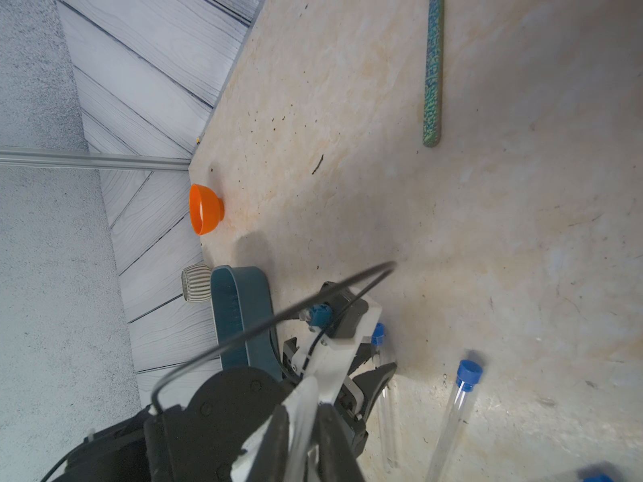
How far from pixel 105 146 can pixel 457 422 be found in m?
0.88

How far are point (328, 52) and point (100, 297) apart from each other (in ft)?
2.38

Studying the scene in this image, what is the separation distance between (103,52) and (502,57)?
1.943ft

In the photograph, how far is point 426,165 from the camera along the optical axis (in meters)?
0.24

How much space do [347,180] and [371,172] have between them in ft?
0.12

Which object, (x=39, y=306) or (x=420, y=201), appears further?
(x=39, y=306)

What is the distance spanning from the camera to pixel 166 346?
27.54 inches

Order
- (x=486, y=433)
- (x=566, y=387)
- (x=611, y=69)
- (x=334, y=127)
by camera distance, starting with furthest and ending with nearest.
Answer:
(x=334, y=127) → (x=486, y=433) → (x=566, y=387) → (x=611, y=69)

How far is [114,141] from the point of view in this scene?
26.09 inches

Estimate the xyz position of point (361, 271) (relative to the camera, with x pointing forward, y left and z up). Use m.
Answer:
(0.309, -0.044, -0.033)

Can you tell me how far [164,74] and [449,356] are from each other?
64.8cm

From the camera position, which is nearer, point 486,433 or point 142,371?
point 486,433

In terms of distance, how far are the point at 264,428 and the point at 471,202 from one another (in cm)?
20.2

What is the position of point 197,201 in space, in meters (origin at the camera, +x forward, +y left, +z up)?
(0.629, 0.296, 0.085)

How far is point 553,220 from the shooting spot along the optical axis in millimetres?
181

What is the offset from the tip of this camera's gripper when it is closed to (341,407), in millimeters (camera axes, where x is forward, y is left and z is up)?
(122, -21, -71)

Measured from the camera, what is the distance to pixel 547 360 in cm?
18.8

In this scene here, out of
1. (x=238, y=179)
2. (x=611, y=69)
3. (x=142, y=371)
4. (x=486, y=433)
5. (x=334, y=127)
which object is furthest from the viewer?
(x=142, y=371)

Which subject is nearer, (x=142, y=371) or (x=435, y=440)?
(x=435, y=440)

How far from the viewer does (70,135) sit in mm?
597

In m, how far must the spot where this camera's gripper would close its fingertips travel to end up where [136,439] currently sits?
0.13

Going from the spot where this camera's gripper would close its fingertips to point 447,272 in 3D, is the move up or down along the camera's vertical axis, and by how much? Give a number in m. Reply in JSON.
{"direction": "up", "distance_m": 0.030}

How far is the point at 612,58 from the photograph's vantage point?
0.16 meters

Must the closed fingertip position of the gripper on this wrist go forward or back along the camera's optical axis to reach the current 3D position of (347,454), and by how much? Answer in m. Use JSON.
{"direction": "back", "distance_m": 0.024}

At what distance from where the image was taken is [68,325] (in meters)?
0.58

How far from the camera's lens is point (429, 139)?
0.23 meters

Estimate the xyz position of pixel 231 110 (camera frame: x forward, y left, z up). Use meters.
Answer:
(0.534, 0.179, 0.237)
